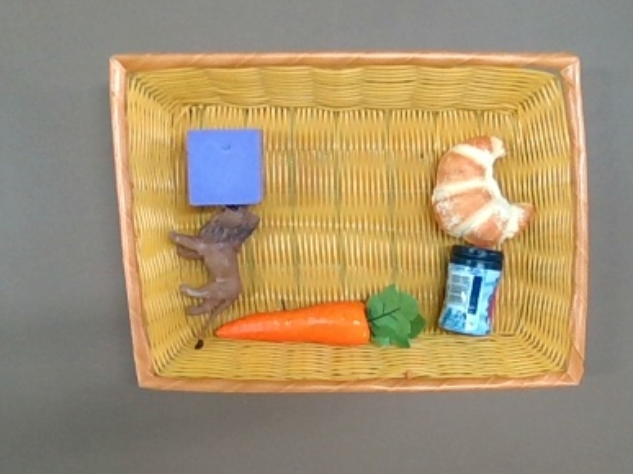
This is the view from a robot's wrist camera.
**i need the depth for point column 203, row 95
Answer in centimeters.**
About 58 centimeters

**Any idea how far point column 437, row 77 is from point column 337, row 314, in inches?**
About 9 inches

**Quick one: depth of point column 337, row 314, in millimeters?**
About 575 millimeters

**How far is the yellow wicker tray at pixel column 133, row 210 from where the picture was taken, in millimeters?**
About 543 millimeters

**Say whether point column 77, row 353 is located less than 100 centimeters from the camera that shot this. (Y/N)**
Y

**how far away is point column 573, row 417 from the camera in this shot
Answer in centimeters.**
About 60 centimeters

